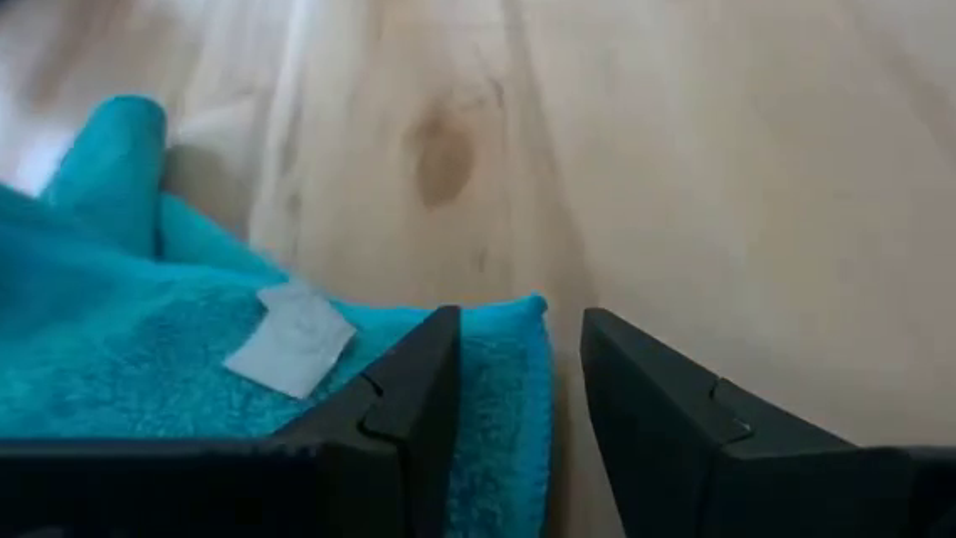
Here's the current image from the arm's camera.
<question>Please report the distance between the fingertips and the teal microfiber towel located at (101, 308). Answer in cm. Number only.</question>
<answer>10.9</answer>
